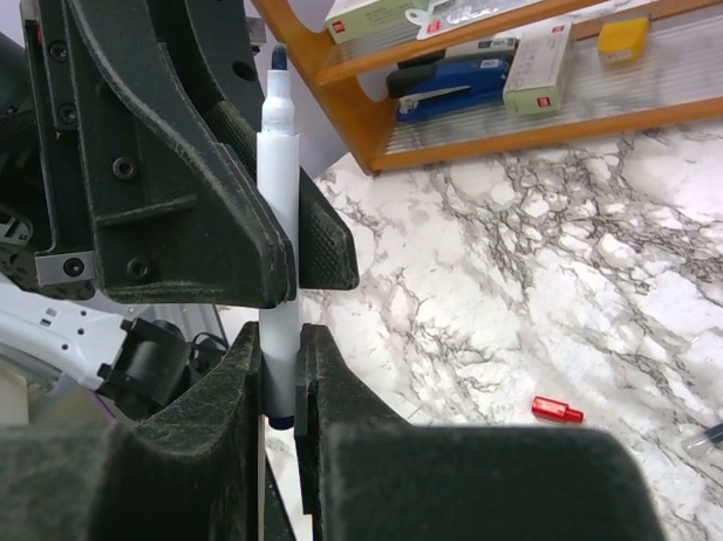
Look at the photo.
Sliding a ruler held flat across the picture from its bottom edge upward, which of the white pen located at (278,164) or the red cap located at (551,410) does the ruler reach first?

the red cap

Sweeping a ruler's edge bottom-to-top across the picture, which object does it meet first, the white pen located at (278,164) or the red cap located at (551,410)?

the red cap

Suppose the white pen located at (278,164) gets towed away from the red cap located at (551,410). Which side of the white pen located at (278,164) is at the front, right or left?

left

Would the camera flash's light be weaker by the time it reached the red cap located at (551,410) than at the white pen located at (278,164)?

yes

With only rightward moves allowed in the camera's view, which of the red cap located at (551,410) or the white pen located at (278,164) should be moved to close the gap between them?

the white pen

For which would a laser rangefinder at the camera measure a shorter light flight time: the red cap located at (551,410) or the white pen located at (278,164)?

the white pen

